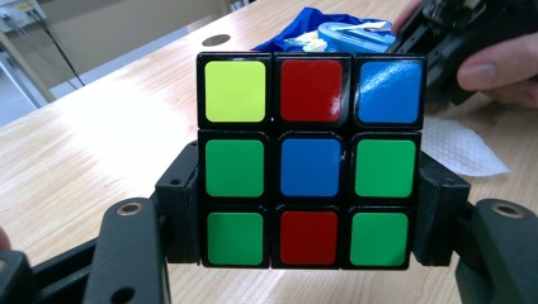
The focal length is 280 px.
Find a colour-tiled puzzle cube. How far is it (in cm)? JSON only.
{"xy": [311, 117], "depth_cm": 7.8}
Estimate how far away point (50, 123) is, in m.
0.35
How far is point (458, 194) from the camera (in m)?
0.07
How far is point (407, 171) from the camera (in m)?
0.08
